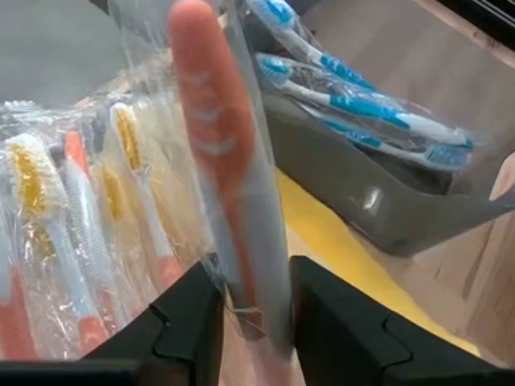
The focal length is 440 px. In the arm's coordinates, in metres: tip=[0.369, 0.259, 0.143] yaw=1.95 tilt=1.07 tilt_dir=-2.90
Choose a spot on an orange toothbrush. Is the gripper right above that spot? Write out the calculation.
Orange toothbrush: at (221, 121)
Going straight down, the gripper lands at: (257, 281)
Offset right in the image ~ -0.020 m
Offset up in the image ~ 0.008 m
Image right, in the arm's axes = (cos(yaw), sin(yaw)) = (cos(1.95), sin(1.95)) = (-0.370, 0.929)
Image up, in the arm's axes = (-sin(yaw), cos(yaw)) = (-0.929, -0.370)
Move = offset right * image right + offset up * image up = -0.020 * (-0.370, 0.929) + 0.008 * (-0.929, -0.370) = (0.000, -0.022) m
Target = tip + move = (0.369, 0.259) + (0.000, -0.022) = (0.369, 0.237) m
Distance to move = sqrt(0.000**2 + (-0.022)**2) = 0.022 m
Lined up (within 0.02 m)? 0.022 >= 0.02, so no
